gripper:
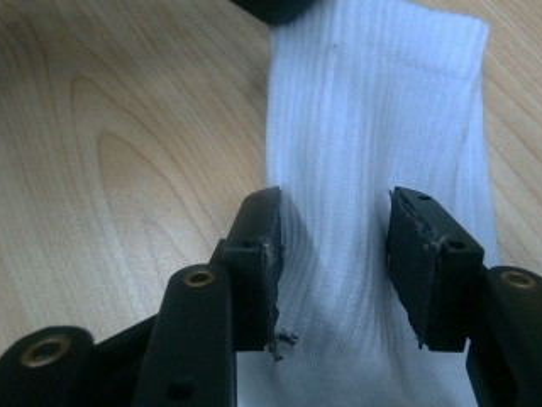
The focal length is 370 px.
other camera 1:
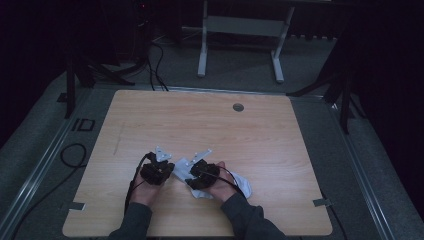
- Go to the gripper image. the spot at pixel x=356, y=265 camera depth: 8.4 centimeters
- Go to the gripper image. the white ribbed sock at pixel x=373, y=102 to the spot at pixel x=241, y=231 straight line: 5.6 centimeters
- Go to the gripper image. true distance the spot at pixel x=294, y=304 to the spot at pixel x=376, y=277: 2.1 centimeters
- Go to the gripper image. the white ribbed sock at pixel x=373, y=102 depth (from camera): 10.2 centimeters
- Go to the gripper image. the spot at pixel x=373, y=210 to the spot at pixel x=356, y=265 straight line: 1.6 centimeters
